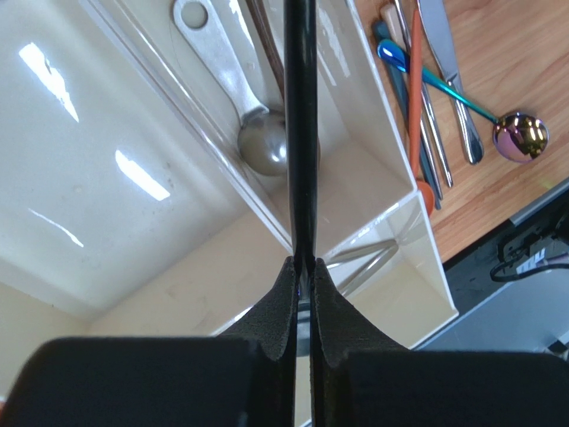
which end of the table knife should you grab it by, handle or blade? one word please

handle

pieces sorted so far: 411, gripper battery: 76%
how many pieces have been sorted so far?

411 pieces have been sorted so far.

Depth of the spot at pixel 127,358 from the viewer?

33 mm.

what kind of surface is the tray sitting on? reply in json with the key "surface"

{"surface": "wooden tabletop"}

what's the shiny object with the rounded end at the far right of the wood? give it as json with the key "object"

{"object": "spoon with a multicolored metallic finish"}

